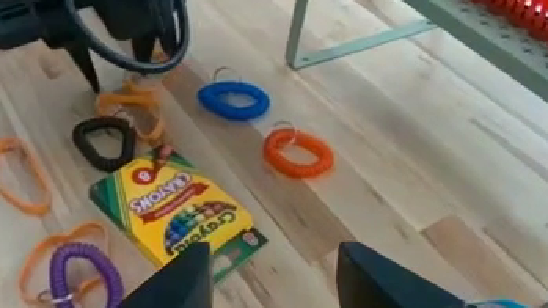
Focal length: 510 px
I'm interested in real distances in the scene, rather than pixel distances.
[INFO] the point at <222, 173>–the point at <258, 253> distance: 7.7 cm
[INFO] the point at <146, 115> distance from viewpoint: 42.7 cm
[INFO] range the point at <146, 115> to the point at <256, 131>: 9.4 cm
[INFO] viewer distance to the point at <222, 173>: 39.2 cm
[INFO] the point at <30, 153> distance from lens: 38.0 cm
